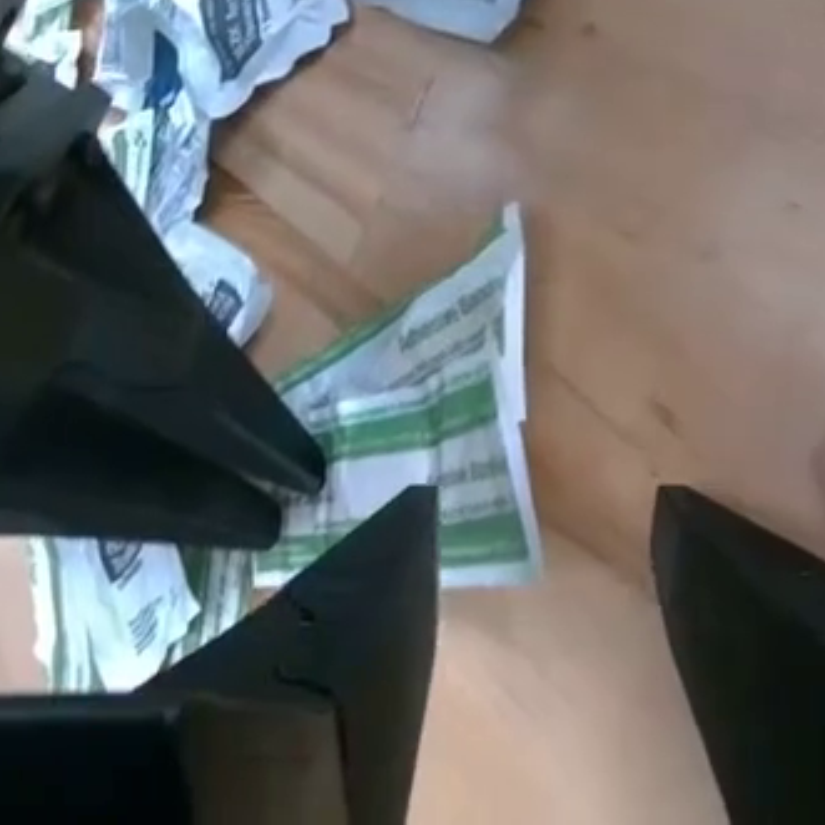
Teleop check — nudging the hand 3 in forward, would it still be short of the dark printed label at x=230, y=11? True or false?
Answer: true
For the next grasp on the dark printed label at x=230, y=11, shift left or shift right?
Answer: left
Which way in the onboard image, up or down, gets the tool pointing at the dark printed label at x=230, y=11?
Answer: up
